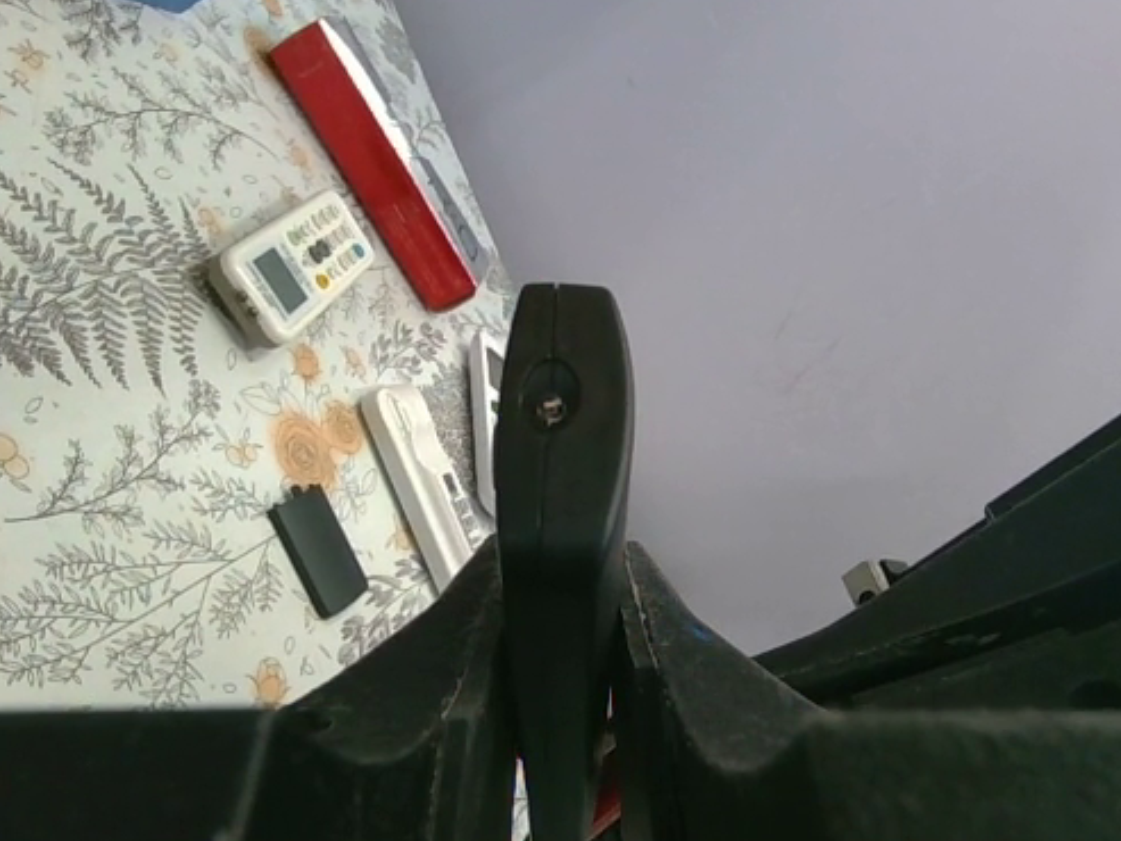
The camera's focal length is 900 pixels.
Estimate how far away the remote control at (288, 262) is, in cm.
42.4
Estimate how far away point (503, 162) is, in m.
0.804
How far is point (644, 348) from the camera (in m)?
0.800
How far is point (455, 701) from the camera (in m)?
0.079
